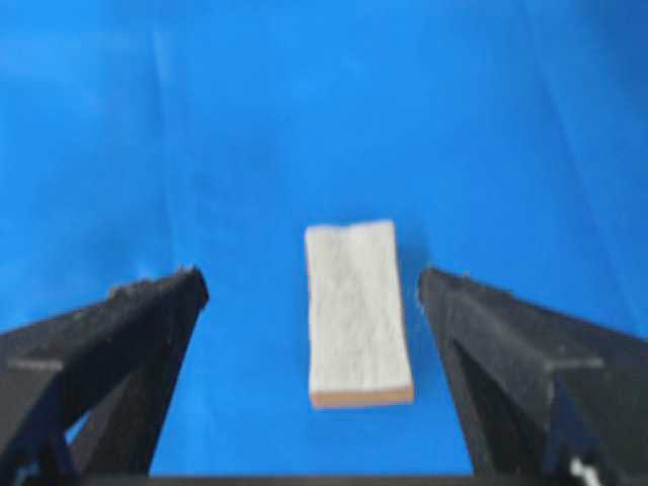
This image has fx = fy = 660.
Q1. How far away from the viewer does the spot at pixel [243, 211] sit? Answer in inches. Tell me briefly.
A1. It's 17.7 inches away.

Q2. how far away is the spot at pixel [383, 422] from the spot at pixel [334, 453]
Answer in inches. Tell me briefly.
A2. Straight line: 1.3 inches.

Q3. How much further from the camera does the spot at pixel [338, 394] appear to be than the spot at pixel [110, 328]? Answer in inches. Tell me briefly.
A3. Close to 10.5 inches.

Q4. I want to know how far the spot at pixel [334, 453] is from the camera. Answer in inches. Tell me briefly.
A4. Looks like 14.6 inches.

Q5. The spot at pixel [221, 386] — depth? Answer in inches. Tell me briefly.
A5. It's 15.6 inches away.

